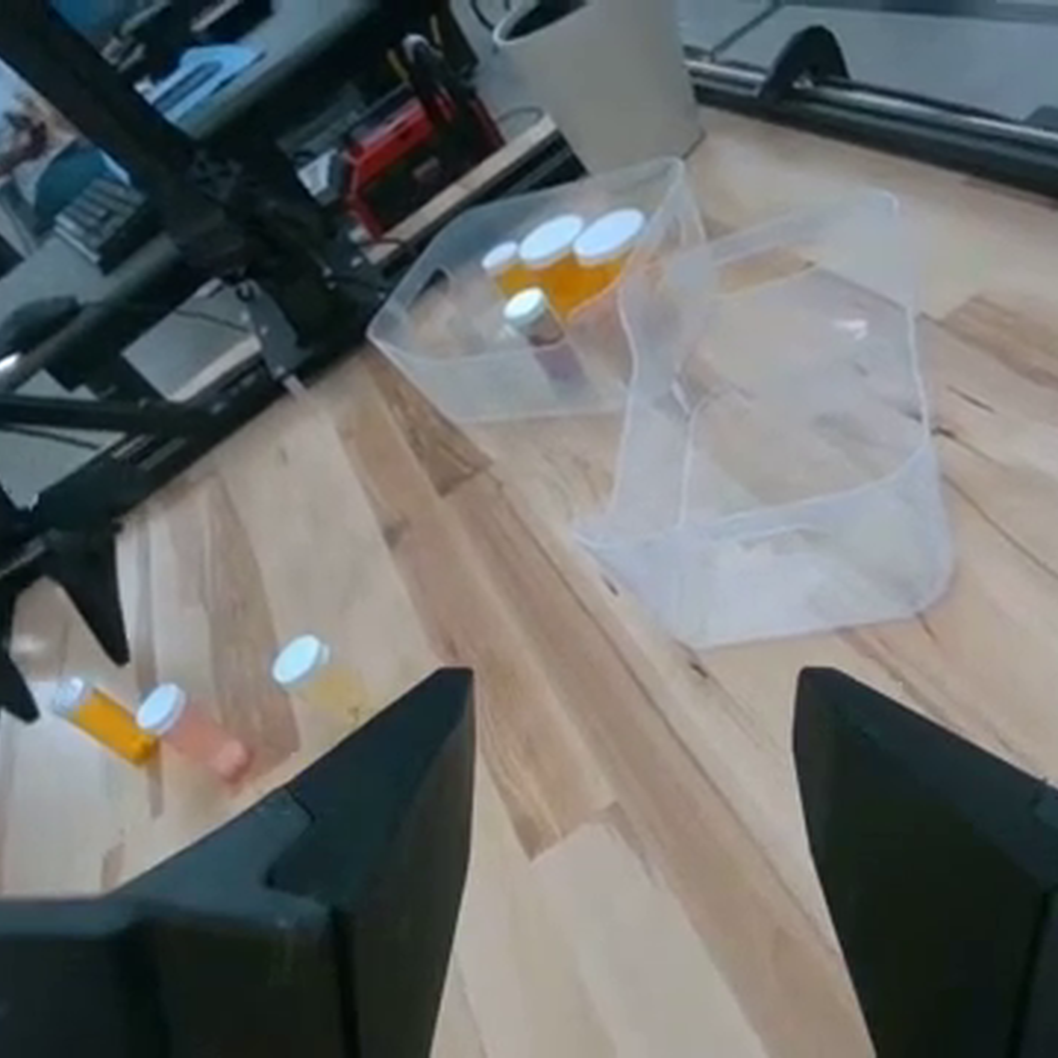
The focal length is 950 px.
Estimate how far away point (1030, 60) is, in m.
2.01
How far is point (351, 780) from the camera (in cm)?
7.6
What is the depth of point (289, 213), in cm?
75.9
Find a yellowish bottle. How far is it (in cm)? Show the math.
Pixel: (86, 706)
Edges: (56, 687), (151, 750)
Size in pixels = √((151 − 56)² + (750 − 687)²) = 114 px
True size ≈ 6.7 cm
Depth = focal length × true size / size in pixels = 950 × 6.7 / 114 = 55.8 cm
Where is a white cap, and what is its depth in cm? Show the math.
Pixel: (606, 239)
Edges: (576, 254), (644, 220)
Size in pixels = √((644 − 576)² + (254 − 220)²) = 76 px
True size ≈ 4.4 cm
Depth = focal length × true size / size in pixels = 950 × 4.4 / 76 = 55.0 cm
